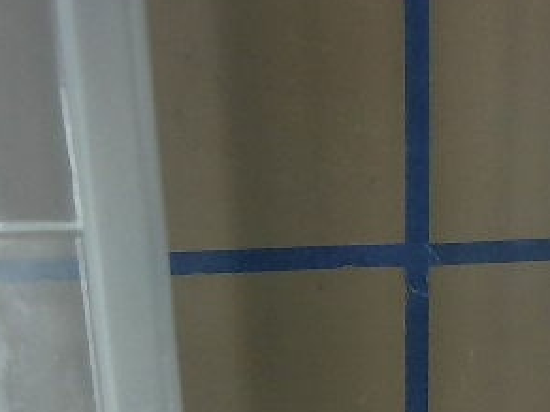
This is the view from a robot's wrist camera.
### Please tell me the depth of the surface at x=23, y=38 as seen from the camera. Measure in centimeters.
approximately 33.6 cm

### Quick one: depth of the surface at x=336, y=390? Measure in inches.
approximately 14.7 in

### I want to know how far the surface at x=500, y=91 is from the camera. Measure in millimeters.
approximately 337 mm

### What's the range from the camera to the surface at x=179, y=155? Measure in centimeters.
approximately 34.7 cm

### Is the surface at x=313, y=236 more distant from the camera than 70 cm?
no

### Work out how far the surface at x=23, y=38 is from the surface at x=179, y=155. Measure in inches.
approximately 2.8 in

